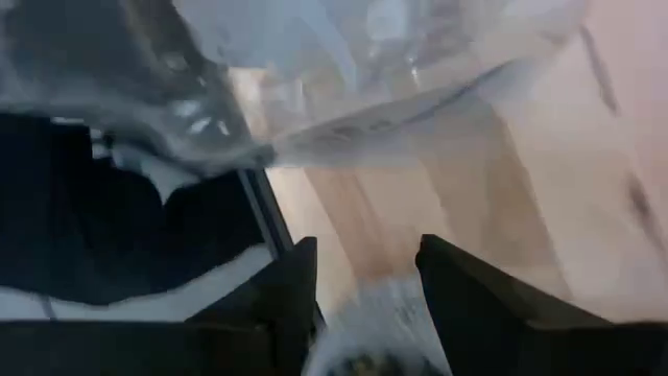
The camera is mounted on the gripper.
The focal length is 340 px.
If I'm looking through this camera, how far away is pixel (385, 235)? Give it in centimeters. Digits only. 20.0
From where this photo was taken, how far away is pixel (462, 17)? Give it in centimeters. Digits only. 16.4
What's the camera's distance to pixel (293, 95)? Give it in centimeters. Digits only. 20.6
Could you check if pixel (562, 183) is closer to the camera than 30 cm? Yes.
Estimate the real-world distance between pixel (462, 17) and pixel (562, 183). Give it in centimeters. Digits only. 9.3
